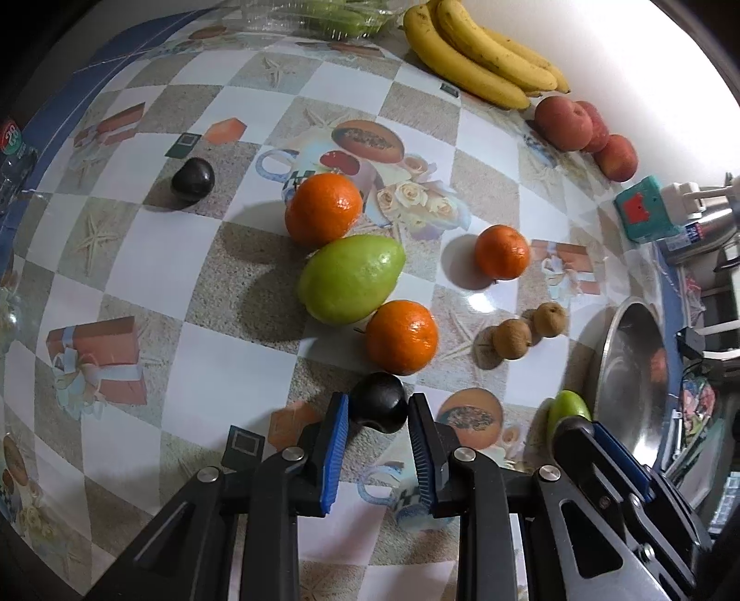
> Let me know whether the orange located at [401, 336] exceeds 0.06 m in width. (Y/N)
N
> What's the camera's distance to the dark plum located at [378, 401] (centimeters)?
12 cm, roughly.
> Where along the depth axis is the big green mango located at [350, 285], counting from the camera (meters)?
That's 0.12 m.
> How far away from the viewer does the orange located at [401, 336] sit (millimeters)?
Close to 125 mm.
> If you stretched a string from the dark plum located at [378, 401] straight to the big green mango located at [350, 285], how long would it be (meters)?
I'd say 0.05 m.
